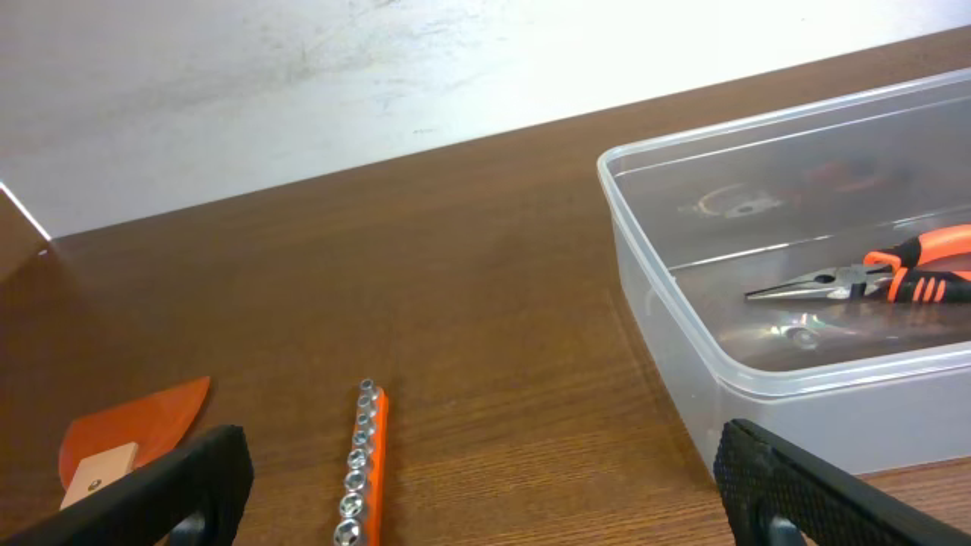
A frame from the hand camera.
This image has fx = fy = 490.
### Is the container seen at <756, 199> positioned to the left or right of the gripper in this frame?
right

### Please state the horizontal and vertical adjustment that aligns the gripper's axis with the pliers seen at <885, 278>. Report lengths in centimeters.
23.7 right; 5.8 down

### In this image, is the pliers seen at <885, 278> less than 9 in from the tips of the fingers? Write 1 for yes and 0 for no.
0

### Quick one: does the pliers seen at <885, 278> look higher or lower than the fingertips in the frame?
higher

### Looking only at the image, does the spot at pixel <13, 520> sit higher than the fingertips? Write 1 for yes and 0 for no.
0

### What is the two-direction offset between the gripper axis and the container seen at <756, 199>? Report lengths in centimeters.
17.5 right; 2.4 down

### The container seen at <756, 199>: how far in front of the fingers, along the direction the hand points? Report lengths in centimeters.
23.7

